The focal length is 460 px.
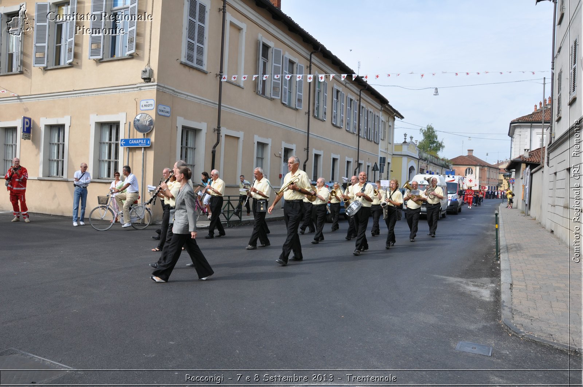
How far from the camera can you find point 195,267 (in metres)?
7.09

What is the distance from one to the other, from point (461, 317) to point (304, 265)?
347 cm

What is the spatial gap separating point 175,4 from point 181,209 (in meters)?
10.5

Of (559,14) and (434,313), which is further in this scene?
(559,14)

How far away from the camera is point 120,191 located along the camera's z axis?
1303 centimetres

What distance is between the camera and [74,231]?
12.3 meters

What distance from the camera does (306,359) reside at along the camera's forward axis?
13.4 ft

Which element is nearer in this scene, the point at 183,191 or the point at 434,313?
the point at 434,313

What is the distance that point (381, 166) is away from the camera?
132 ft

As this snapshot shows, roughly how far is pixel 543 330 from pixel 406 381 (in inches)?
88.8

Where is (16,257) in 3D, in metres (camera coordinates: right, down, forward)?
(-4.97, 1.17, 8.28)

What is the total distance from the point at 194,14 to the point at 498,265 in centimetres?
1259

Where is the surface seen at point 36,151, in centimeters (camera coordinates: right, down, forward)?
(-948, -154, 1702)

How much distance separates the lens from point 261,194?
10992 millimetres

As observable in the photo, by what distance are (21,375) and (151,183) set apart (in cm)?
1127

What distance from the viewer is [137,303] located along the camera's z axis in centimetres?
565

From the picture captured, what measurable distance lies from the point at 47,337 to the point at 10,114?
16.4 m

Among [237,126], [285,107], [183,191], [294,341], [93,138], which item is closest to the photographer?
[294,341]

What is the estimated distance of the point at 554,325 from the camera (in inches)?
205

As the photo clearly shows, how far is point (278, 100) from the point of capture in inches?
871

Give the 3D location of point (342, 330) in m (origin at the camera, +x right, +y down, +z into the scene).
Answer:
(0.55, 1.48, 4.95)

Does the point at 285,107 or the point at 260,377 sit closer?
the point at 260,377

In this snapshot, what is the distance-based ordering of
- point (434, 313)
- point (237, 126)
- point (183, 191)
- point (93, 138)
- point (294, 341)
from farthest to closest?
point (237, 126), point (93, 138), point (183, 191), point (434, 313), point (294, 341)
